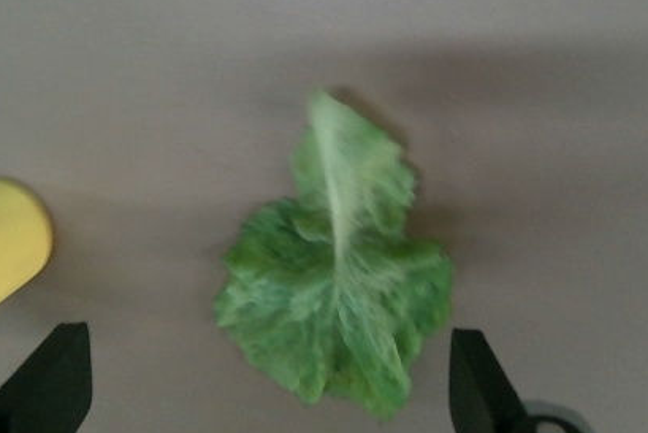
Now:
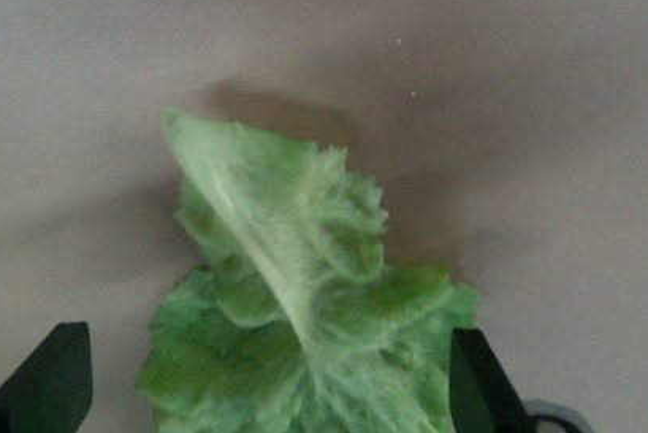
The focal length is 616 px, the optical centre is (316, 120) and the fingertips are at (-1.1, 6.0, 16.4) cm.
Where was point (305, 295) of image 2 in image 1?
[349, 229]
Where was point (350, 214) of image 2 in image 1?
[391, 187]
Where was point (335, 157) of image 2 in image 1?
[394, 148]
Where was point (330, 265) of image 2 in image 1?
[369, 214]
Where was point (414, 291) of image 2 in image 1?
[415, 250]
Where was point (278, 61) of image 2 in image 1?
[379, 84]
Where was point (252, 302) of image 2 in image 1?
[314, 225]
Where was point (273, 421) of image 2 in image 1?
[299, 306]
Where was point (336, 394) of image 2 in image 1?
[344, 306]
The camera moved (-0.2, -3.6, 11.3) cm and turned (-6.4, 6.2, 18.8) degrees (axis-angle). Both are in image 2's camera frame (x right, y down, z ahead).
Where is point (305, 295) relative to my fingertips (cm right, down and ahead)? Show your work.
Same point in image 1: (349, 229)
Lens distortion: small
Without the rotation = (349, 229) rotated by (6.4, -6.2, -18.8) degrees = (305, 155)
Parallax in y = 155 - 295 = -140 px
Pixels from centre = 155 - 120 = 35 px
Depth = (focal length · move down - pixels from centre · move ahead) / parallax = (616 · (-3.6) - 35 · 11.3) / (-140) = (-2217.6 - 395.5) / (-140) = -2613.1 / (-140) = 18.7 cm
Right of the camera = (x - centre x) · depth / focal length = (305 - 316) · 18.7 / 616 = -0.3 cm
Down from the camera = (y - centre y) · depth / focal length = (295 - 120) · 18.7 / 616 = 5.3 cm
Offset = (right, down, depth) - fingertips = (-0.3, 5.3, 18.7) - (-1.1, 6.0, 16.4) = (0.8, -0.7, 2.3) cm
Between the fingers? no
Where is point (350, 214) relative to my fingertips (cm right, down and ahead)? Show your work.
Same point in image 1: (391, 187)
Lens distortion: small
Without the rotation = (391, 187) rotated by (6.4, -6.2, -18.8) degrees = (331, 102)
Parallax in y = 102 - 214 = -112 px
Pixels from centre = 102 - 120 = -18 px
Depth = (focal length · move down - pixels from centre · move ahead) / parallax = (616 · (-3.6) - (-18) · 11.3) / (-112) = (-2217.6 - (-203.4)) / (-112) = -2014.2 / (-112) = 18.0 cm
Right of the camera = (x - centre x) · depth / focal length = (350 - 316) · 18.0 / 616 = 1.0 cm
Down from the camera = (y - centre y) · depth / focal length = (214 - 120) · 18.0 / 616 = 2.7 cm
Offset = (right, down, depth) - fingertips = (1.0, 2.7, 18.0) - (-1.1, 6.0, 16.4) = (2.1, -3.3, 1.6) cm
Between the fingers? no
